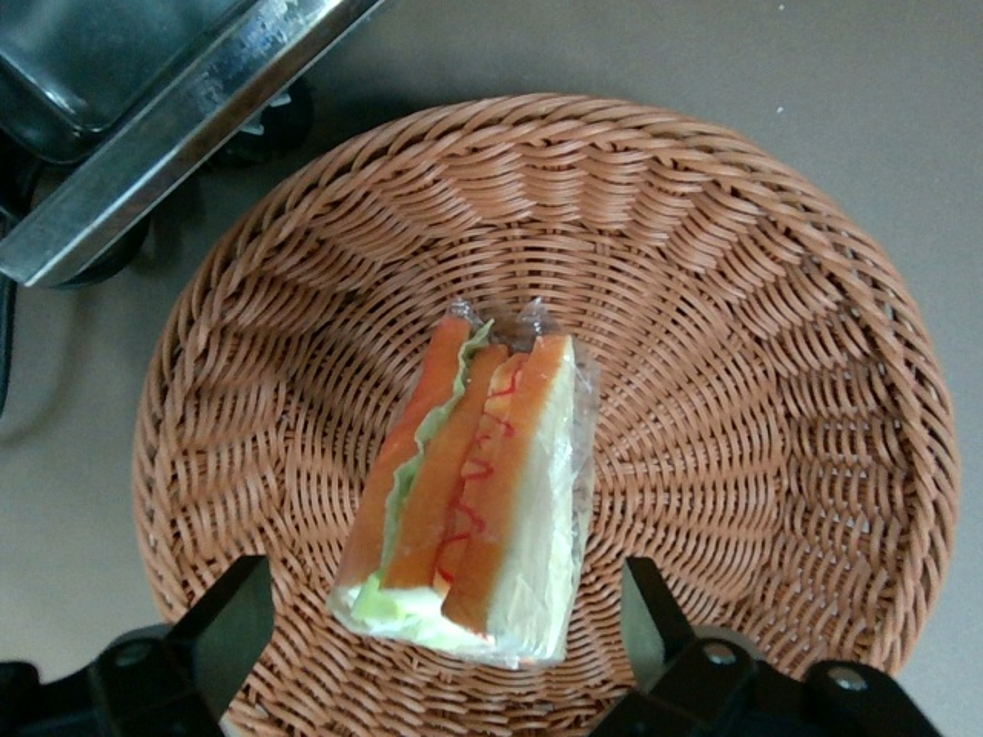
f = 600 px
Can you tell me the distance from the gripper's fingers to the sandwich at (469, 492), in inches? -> 0.9 inches
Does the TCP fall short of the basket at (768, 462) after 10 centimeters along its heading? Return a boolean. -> false
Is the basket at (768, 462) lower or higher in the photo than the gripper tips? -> higher
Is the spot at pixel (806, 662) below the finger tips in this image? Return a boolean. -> true
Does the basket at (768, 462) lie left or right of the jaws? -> right
